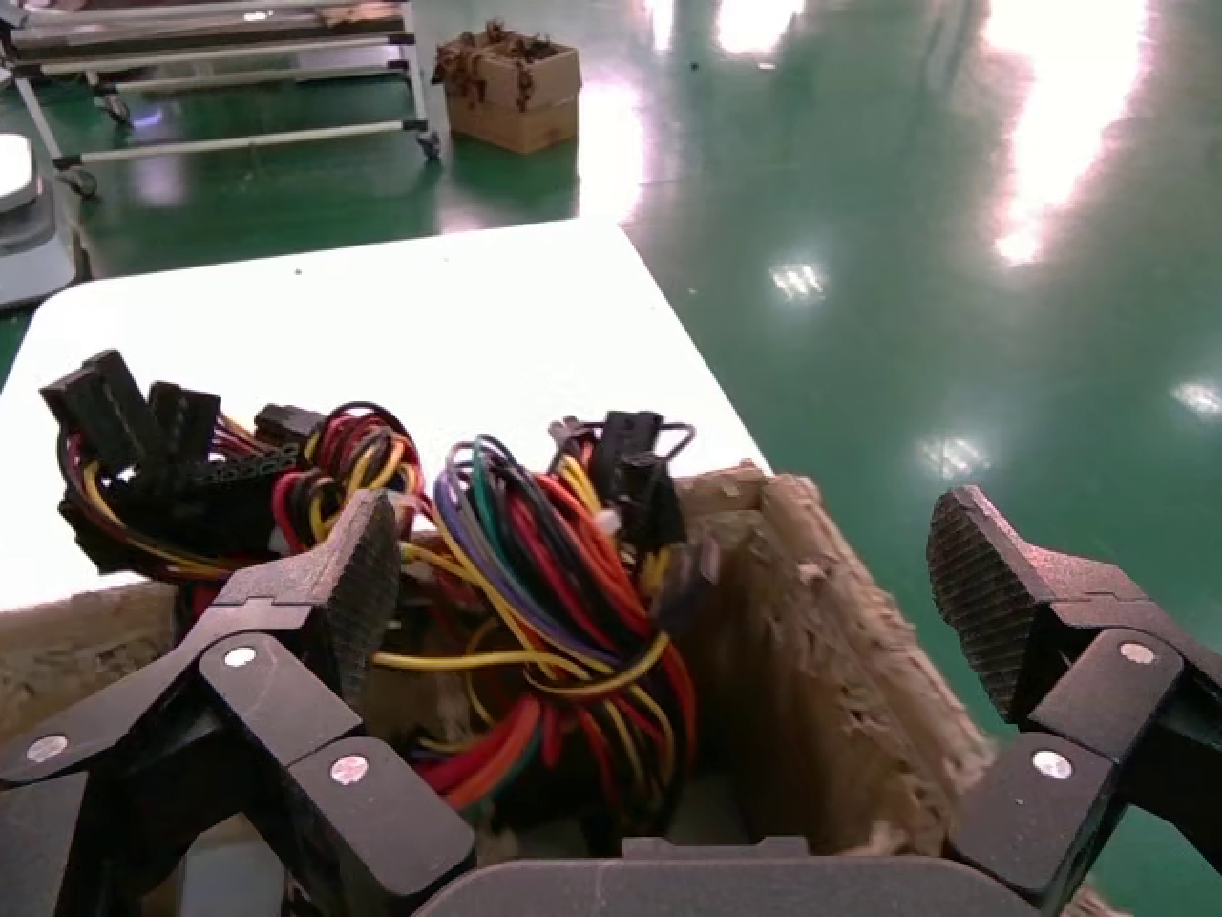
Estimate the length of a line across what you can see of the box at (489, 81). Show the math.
Physical size ≈ 52.1 cm
Edge pixels: (435, 65), (576, 108)
Size in the image = √((576 − 435)² + (108 − 65)²) = 147 px
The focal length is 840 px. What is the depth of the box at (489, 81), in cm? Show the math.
Depth = focal length × physical size ÷ size in the image = 840 × 52.1 ÷ 147 = 297.7 cm
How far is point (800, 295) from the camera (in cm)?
215.2
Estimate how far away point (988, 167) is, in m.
2.71
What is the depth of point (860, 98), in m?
3.14
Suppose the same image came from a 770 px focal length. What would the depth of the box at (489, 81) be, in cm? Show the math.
Depth = focal length × physical size ÷ size in the image = 770 × 52.1 ÷ 147 = 272.9 cm
